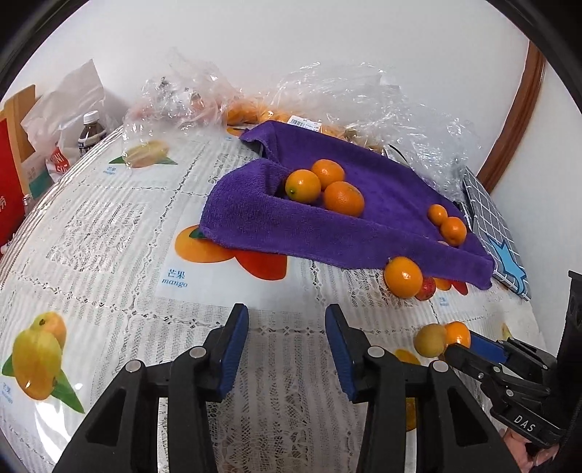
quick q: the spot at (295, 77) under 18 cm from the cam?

no

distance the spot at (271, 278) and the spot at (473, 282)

28.2 cm

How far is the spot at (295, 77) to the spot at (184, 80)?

20.8 cm

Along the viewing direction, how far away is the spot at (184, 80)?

23.6 cm

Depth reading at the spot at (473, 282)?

23.0 cm

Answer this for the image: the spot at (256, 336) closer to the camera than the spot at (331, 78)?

yes

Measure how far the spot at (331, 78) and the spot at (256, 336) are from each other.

44.9 cm

